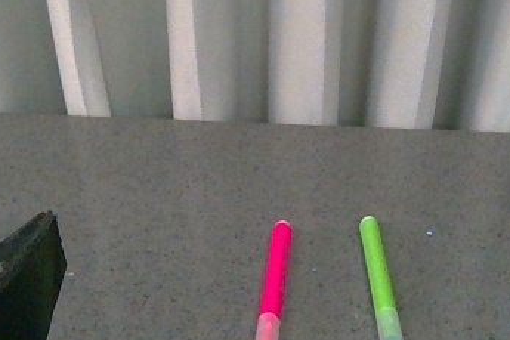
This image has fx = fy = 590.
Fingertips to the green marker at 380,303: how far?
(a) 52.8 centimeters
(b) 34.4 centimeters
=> (b) 34.4 centimeters
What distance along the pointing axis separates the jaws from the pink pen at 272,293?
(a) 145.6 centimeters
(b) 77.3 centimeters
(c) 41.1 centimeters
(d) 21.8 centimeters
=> (d) 21.8 centimeters
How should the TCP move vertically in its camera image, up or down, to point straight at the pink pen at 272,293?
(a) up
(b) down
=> (b) down
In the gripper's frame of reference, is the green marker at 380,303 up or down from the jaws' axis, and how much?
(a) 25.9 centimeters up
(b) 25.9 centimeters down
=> (b) 25.9 centimeters down
